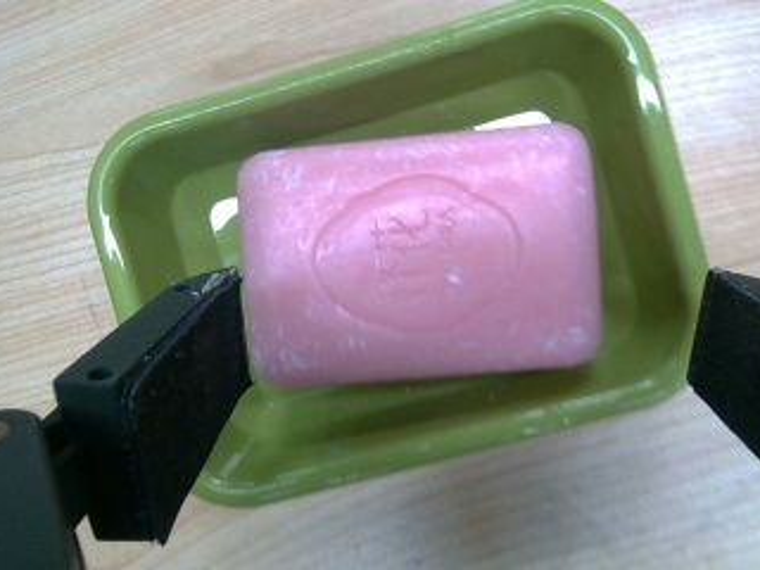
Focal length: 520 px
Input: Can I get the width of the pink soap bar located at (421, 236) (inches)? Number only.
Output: 2.0
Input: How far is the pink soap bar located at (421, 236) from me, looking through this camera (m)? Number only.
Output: 0.105
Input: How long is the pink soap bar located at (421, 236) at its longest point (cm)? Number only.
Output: 7.4
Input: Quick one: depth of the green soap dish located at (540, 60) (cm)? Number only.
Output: 12.2
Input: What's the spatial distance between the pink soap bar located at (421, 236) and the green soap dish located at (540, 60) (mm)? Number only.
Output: 54
